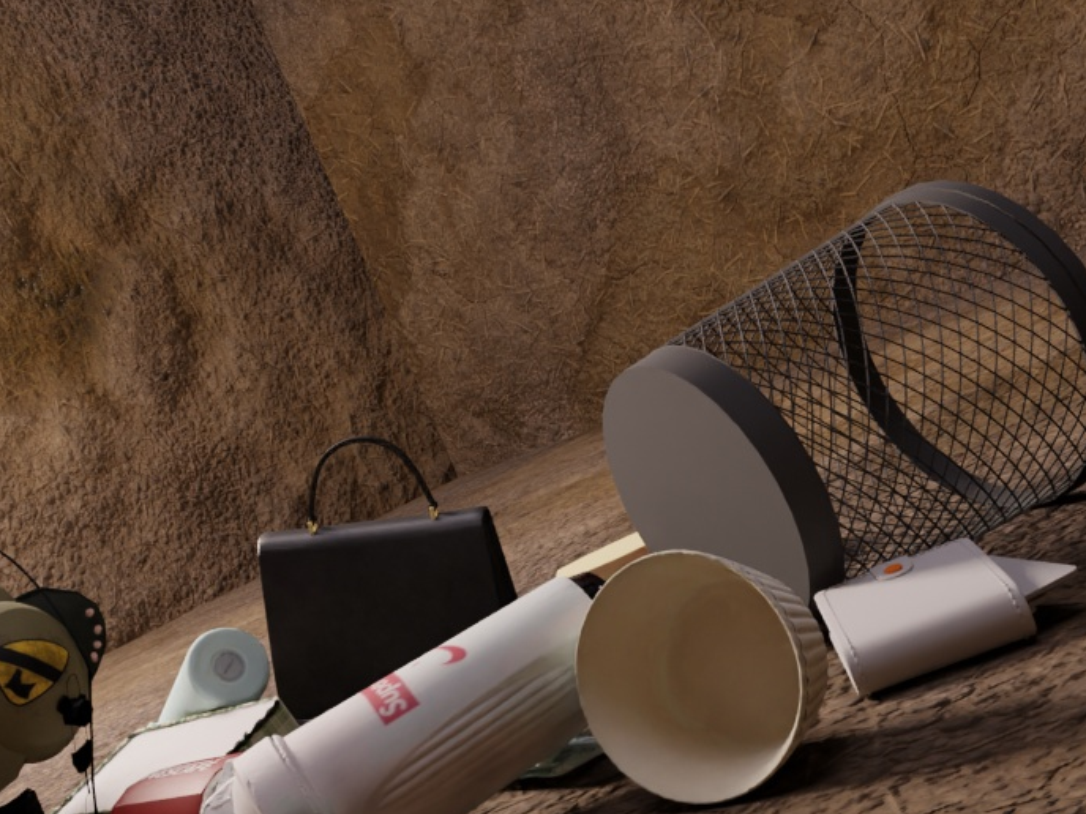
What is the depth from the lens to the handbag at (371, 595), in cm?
102.3
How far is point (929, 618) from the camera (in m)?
0.72
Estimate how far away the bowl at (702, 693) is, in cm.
67.2
